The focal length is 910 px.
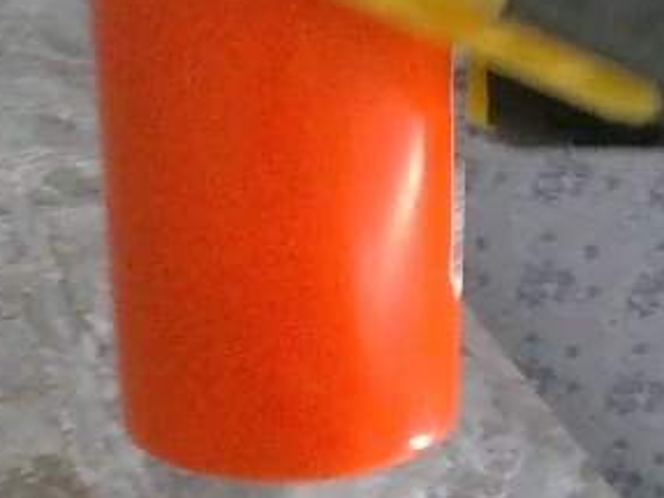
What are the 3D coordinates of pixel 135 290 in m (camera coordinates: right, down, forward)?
(-0.028, 0.006, 0.129)

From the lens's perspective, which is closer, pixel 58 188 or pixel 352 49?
pixel 352 49

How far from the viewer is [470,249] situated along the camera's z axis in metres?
0.75

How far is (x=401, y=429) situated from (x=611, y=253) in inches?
24.10

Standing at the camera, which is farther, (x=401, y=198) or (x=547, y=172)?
(x=547, y=172)

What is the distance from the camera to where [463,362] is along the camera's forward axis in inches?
25.51

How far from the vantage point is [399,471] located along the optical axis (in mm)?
524

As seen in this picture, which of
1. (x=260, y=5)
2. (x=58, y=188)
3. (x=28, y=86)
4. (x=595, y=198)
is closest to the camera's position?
(x=260, y=5)

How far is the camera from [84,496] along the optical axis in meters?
0.37

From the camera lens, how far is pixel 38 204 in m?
0.46

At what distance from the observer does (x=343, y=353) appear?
4.87 inches

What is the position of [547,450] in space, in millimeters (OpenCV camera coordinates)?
(157, 147, 656)

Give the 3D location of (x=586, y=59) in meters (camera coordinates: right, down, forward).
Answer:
(0.029, -0.021, 0.106)

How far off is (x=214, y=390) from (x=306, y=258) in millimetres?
23

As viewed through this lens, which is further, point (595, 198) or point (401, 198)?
point (595, 198)

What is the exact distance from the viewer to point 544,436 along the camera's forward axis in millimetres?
665

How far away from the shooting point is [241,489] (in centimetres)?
43.5

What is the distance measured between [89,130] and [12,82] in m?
0.05

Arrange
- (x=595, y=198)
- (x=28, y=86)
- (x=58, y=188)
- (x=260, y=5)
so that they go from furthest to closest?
(x=595, y=198) > (x=28, y=86) > (x=58, y=188) > (x=260, y=5)

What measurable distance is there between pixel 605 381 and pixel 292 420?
2.177 feet

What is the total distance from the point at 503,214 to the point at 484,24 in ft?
2.09

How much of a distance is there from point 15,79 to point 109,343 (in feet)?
0.55

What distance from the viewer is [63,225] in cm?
46.2
